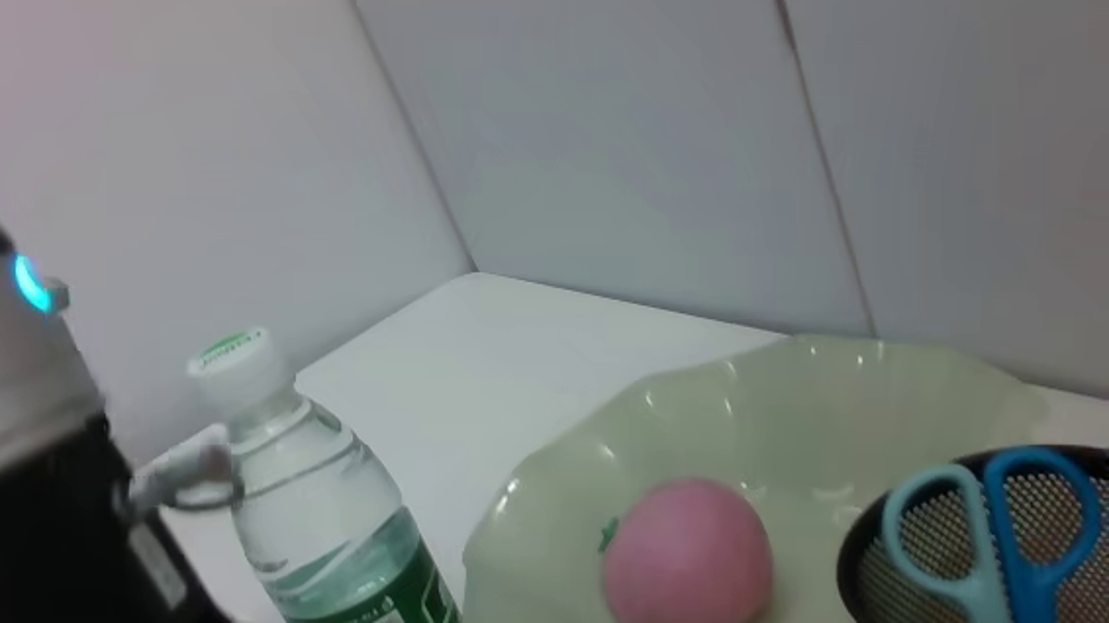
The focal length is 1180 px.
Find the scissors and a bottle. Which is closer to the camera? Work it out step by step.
Scissors: at (1012, 608), depth: about 30.9 cm
Bottle: at (339, 559), depth: about 41.6 cm
Depths: 30.9 < 41.6
Closer to the camera: scissors
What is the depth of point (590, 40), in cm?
64.7
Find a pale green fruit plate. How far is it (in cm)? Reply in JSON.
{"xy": [810, 424], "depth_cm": 50.6}
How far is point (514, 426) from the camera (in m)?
0.679
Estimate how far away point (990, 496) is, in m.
0.310
